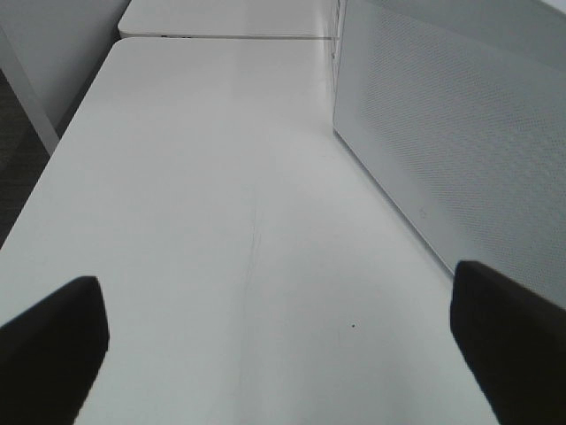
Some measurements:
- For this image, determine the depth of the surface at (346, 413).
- 0.338 metres.
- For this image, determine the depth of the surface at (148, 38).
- 0.721 metres.
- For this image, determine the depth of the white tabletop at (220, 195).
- 0.491 metres.
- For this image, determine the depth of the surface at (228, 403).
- 0.343 metres.
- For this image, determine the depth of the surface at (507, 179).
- 0.311 metres.
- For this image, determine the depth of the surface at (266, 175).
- 0.510 metres.
